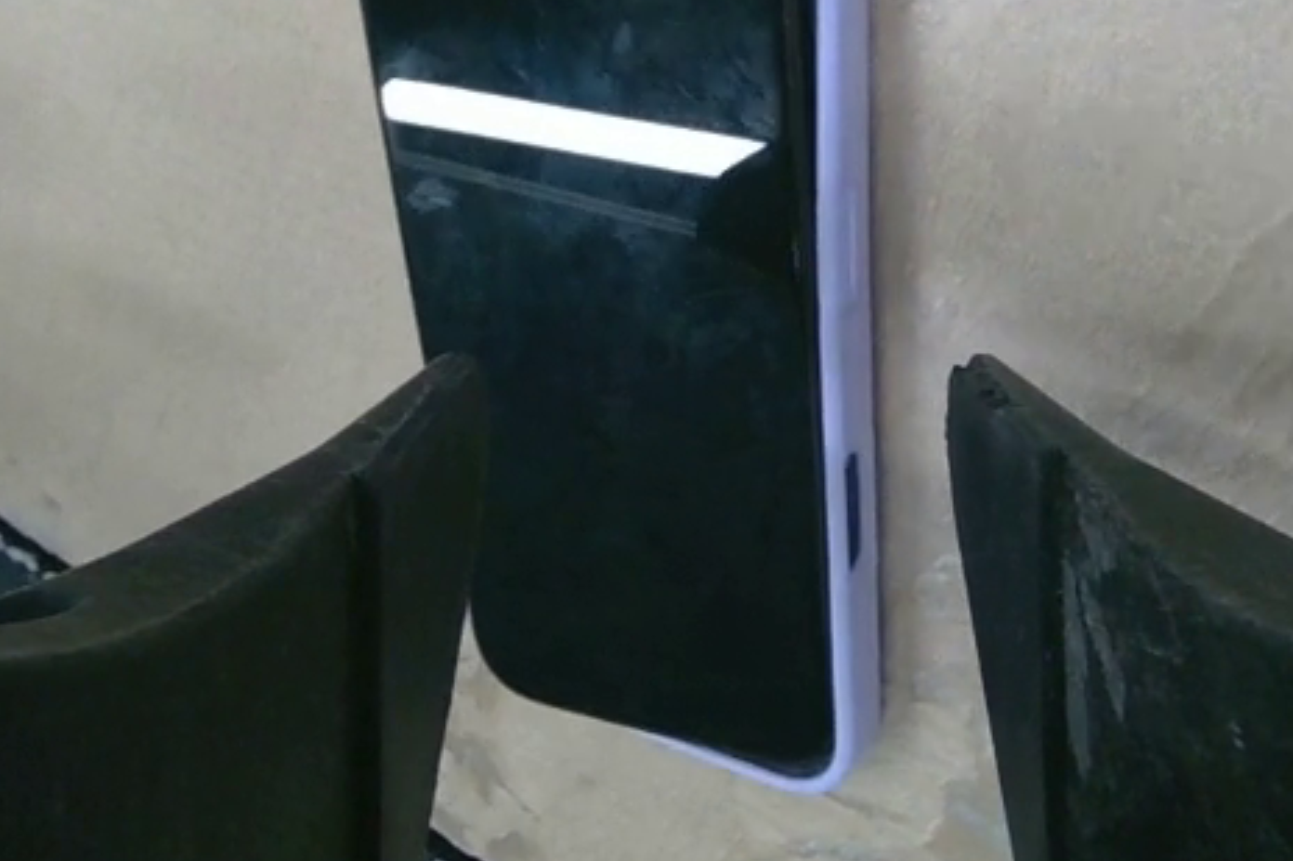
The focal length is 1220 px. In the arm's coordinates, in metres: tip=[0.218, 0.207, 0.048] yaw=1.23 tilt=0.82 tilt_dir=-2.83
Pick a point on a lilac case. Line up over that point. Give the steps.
Lilac case: pixel (845, 235)
Spot straight below the gripper: (807, 326)
Gap right in the image ~ 0.003 m
Gap up in the image ~ 0.013 m
Image right, in the arm's axes = (cos(yaw), sin(yaw)) = (cos(1.23), sin(1.23)) = (0.334, 0.942)
Image up, in the arm's axes = (-sin(yaw), cos(yaw)) = (-0.942, 0.334)
Move = gap right * image right + gap up * image up = 0.003 * (0.334, 0.942) + 0.013 * (-0.942, 0.334) = (-0.011, 0.007) m
Target = tip + move = (0.218, 0.207) + (-0.011, 0.007) = (0.207, 0.214) m
Length of the move = sqrt((-0.011)**2 + 0.007**2) = 0.013 m
Already lined up (within 0.02 m)? 0.013 < 0.02, so yes
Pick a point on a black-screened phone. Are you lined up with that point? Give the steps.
Black-screened phone: pixel (611, 288)
Spot straight below the gripper: (807, 326)
Gap right in the image ~ -0.031 m
Gap up in the image ~ 0.001 m
Image right, in the arm's axes = (cos(yaw), sin(yaw)) = (cos(1.23), sin(1.23)) = (0.334, 0.942)
Image up, in the arm's axes = (-sin(yaw), cos(yaw)) = (-0.942, 0.334)
Move = gap right * image right + gap up * image up = -0.031 * (0.334, 0.942) + 0.001 * (-0.942, 0.334) = (-0.011, -0.029) m
Target = tip + move = (0.218, 0.207) + (-0.011, -0.029) = (0.207, 0.178) m
Length of the move = sqrt((-0.011)**2 + (-0.029)**2) = 0.031 m
Lined up (within 0.02 m)? 0.031 >= 0.02, so no
